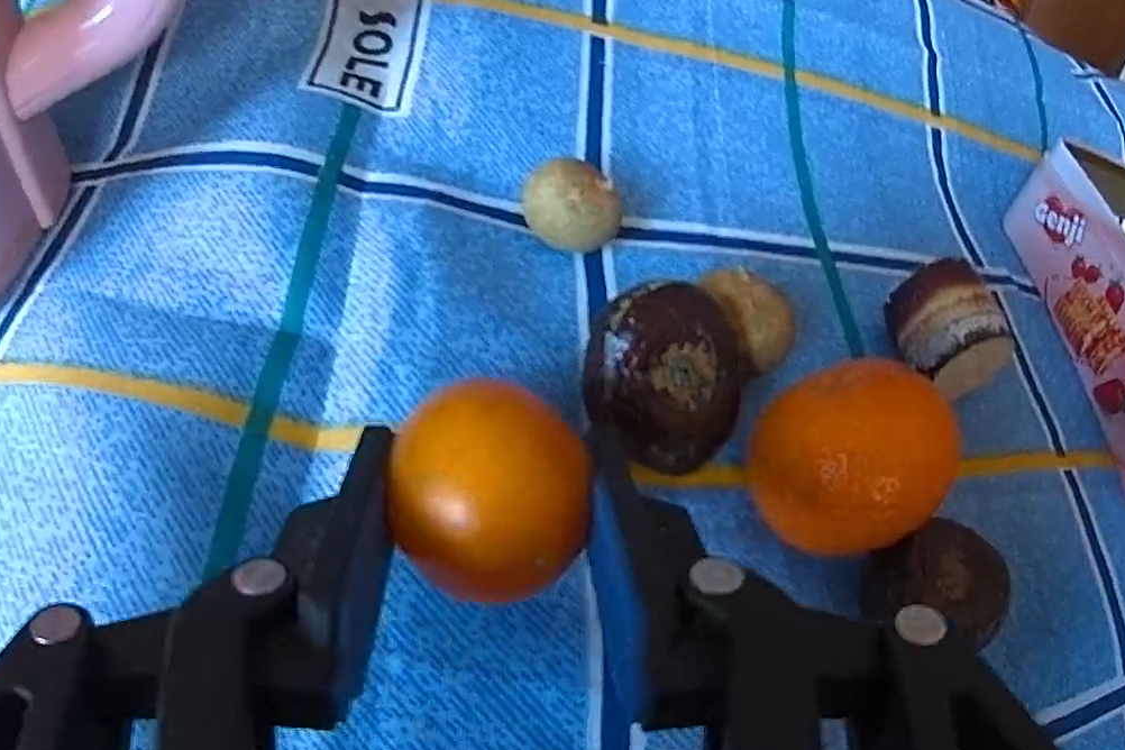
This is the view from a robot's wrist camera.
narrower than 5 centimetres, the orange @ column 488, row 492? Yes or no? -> Yes
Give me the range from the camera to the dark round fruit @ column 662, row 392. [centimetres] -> 14 centimetres
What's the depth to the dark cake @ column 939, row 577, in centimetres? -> 11 centimetres
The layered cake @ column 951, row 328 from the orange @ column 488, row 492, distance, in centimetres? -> 14 centimetres
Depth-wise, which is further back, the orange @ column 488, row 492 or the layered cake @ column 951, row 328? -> The layered cake
